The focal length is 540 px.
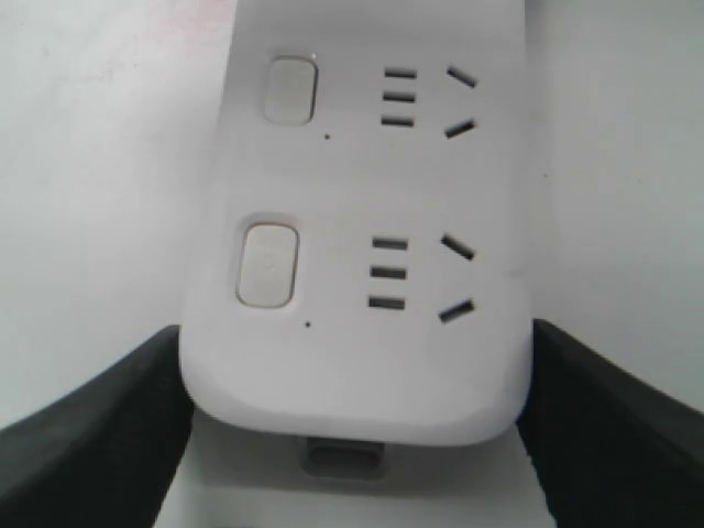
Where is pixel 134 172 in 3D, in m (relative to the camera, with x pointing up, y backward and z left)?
(0.018, -0.145, 0.057)

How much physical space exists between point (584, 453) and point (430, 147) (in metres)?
0.061

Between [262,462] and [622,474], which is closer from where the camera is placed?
[622,474]

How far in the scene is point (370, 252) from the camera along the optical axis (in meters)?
0.102

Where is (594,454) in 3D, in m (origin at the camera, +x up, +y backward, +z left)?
(-0.034, -0.087, -0.039)

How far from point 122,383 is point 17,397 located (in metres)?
0.058

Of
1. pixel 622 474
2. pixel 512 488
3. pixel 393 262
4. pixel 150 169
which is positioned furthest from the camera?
pixel 150 169

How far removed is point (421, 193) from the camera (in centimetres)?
10.6

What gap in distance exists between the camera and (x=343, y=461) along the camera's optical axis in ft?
0.390

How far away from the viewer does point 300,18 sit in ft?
0.389

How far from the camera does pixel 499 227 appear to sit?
0.105 meters

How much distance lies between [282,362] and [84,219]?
0.252 feet

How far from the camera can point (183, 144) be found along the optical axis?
0.148 metres

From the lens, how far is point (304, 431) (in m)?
0.094

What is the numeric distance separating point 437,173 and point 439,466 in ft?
0.219

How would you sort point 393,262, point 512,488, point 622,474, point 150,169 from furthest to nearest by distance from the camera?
point 150,169 > point 512,488 > point 393,262 > point 622,474

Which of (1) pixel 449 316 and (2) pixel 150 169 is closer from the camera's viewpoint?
(1) pixel 449 316

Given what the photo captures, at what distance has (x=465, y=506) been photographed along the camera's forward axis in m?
0.121

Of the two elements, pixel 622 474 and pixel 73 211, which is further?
pixel 73 211

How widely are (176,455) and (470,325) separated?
6.2cm

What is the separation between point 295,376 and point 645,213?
0.109m

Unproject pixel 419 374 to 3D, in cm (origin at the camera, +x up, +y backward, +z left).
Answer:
(-2.4, -9.6, -1.2)

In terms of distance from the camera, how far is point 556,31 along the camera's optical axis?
16.6 centimetres
